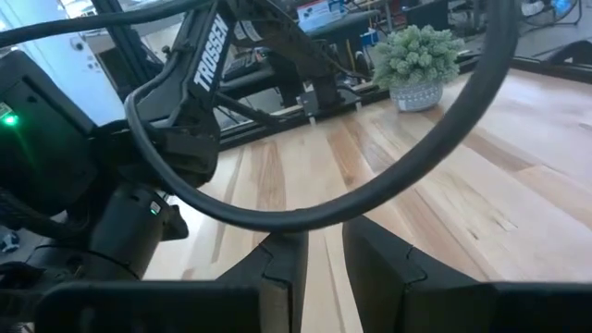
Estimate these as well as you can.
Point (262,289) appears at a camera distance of 0.035m.
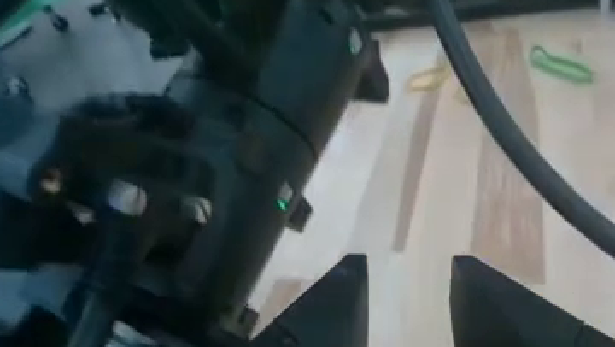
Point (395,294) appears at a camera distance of 0.344m.
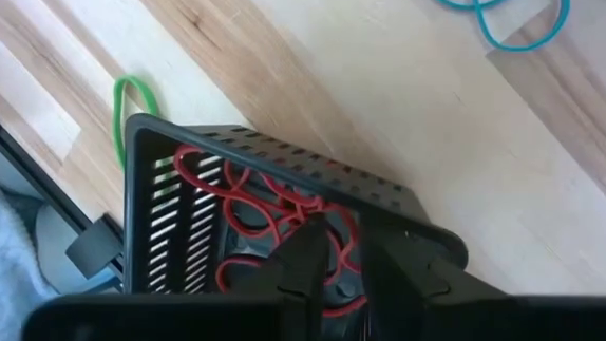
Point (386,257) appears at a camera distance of 0.077m.
